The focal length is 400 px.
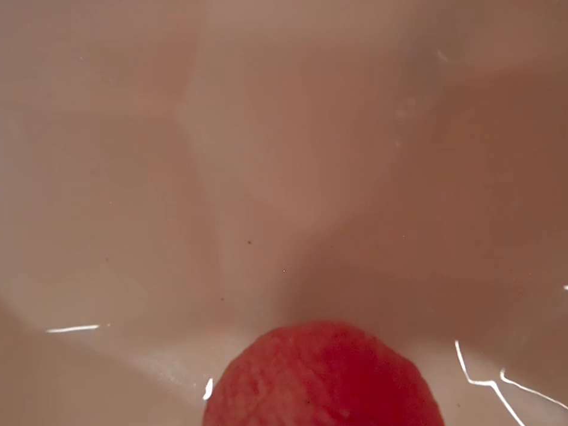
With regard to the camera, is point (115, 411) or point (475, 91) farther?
point (115, 411)

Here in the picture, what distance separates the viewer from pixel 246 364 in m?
0.08

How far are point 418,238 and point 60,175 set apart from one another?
9.1cm

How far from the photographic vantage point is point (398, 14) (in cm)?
8.5

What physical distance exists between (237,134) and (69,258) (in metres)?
0.05

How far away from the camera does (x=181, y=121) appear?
0.317 ft

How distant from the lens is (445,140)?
0.296ft

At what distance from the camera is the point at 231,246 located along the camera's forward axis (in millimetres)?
105

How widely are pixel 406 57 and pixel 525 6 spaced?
2.5 centimetres

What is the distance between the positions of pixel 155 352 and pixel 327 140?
0.244 ft

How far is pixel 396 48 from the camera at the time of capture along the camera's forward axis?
0.09 m

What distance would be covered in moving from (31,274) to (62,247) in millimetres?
11

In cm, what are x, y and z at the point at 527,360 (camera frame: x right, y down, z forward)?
(6.7, 3.8, 10.4)

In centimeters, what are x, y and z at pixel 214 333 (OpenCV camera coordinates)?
(-1.9, 3.2, 11.6)

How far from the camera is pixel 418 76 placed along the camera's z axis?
8.8cm

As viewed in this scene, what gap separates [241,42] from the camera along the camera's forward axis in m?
0.09

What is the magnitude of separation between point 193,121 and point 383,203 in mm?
48

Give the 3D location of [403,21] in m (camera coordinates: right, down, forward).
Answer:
(0.026, -0.038, 0.085)

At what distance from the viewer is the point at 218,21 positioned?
93 millimetres

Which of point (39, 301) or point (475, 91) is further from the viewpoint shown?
point (39, 301)
